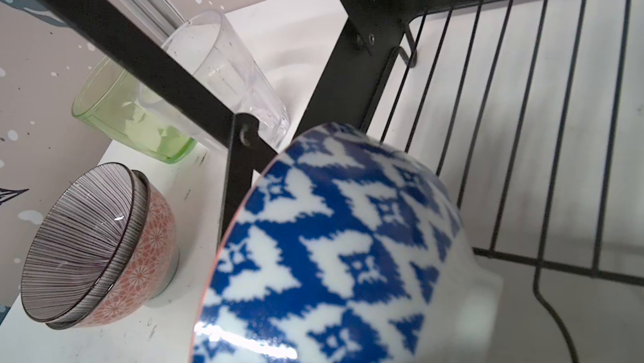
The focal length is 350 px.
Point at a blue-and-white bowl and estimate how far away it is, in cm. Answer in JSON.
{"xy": [344, 327], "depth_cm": 7.3}
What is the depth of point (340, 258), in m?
0.077
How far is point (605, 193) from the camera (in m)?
0.138
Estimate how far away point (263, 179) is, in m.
0.087
